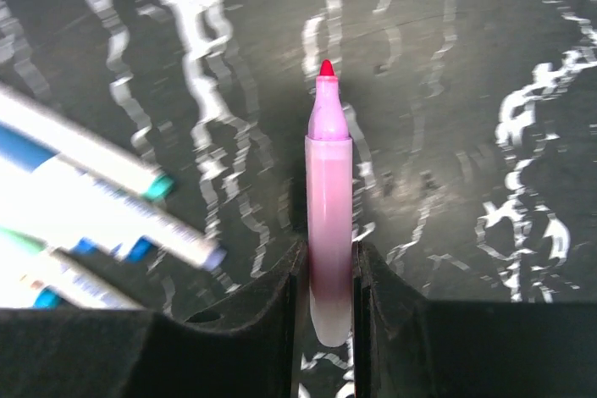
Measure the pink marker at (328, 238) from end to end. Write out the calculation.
True span ≈ 10.5 cm
Edges: (328, 61), (328, 345)
Span in the image = 345 - 61 = 284 px
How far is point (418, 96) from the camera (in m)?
0.177
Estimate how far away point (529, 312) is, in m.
0.034
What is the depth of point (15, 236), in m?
0.185
